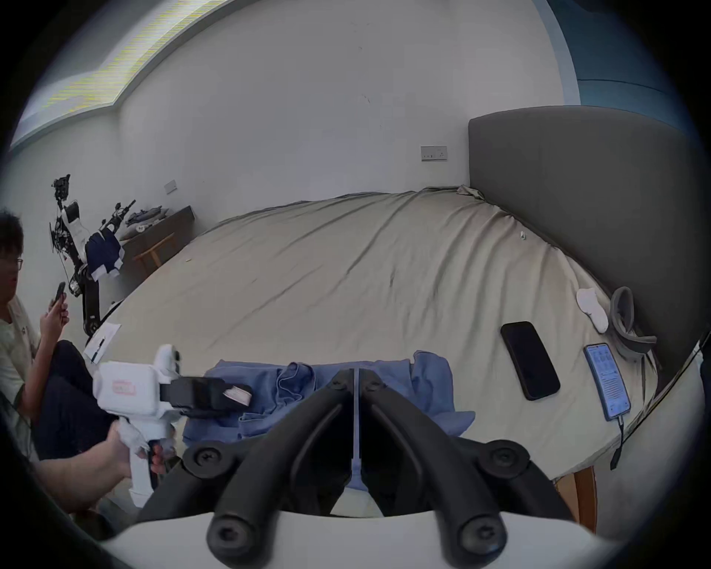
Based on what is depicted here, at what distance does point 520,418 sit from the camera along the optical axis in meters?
0.190

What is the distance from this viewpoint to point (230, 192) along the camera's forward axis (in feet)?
4.529

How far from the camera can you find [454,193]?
1.177 metres

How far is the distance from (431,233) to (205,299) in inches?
30.21

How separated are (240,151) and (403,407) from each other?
1736mm

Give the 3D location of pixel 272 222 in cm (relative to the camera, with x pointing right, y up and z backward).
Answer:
(-46.3, 35.3, -109.1)

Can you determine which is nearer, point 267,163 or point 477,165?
point 477,165

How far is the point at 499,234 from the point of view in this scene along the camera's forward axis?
608 mm

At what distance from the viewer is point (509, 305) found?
1.173 feet

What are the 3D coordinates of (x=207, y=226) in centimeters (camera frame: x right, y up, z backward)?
(-133.6, 52.9, -155.9)

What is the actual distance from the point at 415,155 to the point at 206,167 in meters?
1.591

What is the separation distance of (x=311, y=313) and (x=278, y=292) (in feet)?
0.447

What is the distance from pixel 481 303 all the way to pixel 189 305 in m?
0.796

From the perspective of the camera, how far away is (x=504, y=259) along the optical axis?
49.0 cm

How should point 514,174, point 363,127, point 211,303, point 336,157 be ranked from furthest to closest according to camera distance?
point 336,157 → point 363,127 → point 514,174 → point 211,303

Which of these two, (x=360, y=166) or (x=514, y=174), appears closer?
(x=514, y=174)

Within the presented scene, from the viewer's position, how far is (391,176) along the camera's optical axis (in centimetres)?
127.9

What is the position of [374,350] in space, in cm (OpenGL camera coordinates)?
(3.2, -10.9, -33.7)

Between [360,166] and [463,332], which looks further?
[360,166]

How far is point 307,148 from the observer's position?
46.87 inches

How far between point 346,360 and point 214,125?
1824 millimetres

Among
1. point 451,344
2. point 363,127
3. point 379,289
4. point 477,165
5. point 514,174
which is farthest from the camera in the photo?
point 363,127

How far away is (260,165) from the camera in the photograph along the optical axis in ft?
4.139
